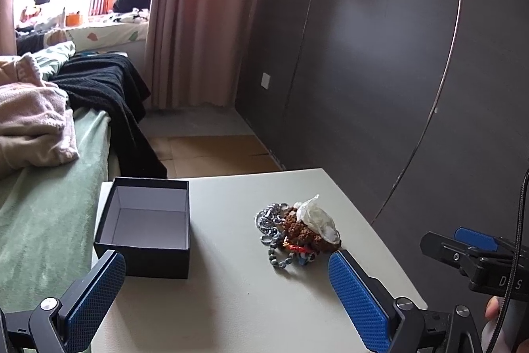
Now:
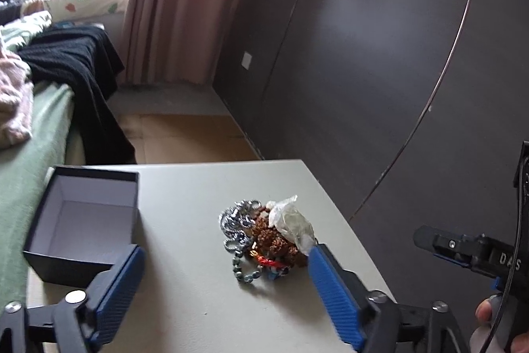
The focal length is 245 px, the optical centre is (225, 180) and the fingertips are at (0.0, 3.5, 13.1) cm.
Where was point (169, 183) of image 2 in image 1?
[209, 191]
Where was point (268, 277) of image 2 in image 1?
[298, 262]
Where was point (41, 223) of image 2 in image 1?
[106, 224]
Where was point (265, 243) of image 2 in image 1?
[294, 234]
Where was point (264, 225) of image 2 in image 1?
[293, 220]
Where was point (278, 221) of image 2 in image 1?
[304, 216]
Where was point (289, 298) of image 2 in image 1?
[317, 280]
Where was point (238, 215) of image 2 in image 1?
[270, 215]
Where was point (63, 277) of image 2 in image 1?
[137, 268]
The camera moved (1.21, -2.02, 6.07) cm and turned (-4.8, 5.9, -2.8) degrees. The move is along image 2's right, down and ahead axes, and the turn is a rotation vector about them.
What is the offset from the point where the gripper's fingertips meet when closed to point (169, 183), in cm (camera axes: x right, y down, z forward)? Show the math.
Match in image 1: (209, 191)
Lens distortion: too large to triangulate
Estimated depth ≈ 33.5 cm
Right of the camera = (x - centre x) · depth / focal length = (169 - 225) · 33.5 / 245 = -7.7 cm
Down from the camera = (y - centre y) · depth / focal length = (183 - 180) · 33.5 / 245 = 0.4 cm
From the fingertips = (right, down, depth) - fingertips = (-7.7, 0.4, 33.5) - (0.0, 3.5, 13.1) = (-7.7, -3.1, 20.4) cm
Between the fingers? no
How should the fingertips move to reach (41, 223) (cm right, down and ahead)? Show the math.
Match in image 1: (106, 224)
Lens distortion: too large to triangulate
Estimated depth ≈ 18.9 cm
Right of the camera ≈ -18.2 cm
Down from the camera ≈ 4.2 cm
From the fingertips = (right, down, depth) - fingertips = (-18.2, 4.2, 18.9) - (0.0, 3.5, 13.1) = (-18.2, 0.7, 5.8) cm
Between the fingers? no
